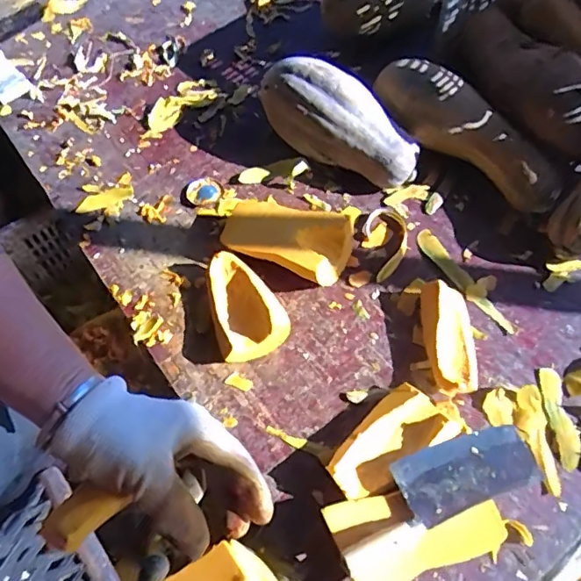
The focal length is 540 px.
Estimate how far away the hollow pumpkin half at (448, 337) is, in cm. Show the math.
Edges: (439, 279), (458, 394)
Real span: about 16.8 cm
Span in pixels = sqrt((458 - 439)^2 + (394 - 279)^2) = 117 px
Depth = focal length * real span / span in pixels = 540 * 16.8 / 117 = 77.5 cm
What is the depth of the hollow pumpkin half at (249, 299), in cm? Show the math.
Edges: (222, 250), (254, 360)
Real span: about 17.3 cm
Span in pixels = sqrt((254 - 222)^2 + (360 - 250)^2) = 115 px
Depth = focal length * real span / span in pixels = 540 * 17.3 / 115 = 81.2 cm
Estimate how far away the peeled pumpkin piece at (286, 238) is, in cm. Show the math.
Edges: (232, 211), (350, 258)
Real span: about 20.6 cm
Span in pixels = sqrt((350 - 232)^2 + (258 - 211)^2) = 127 px
Depth = focal length * real span / span in pixels = 540 * 20.6 / 127 = 87.6 cm
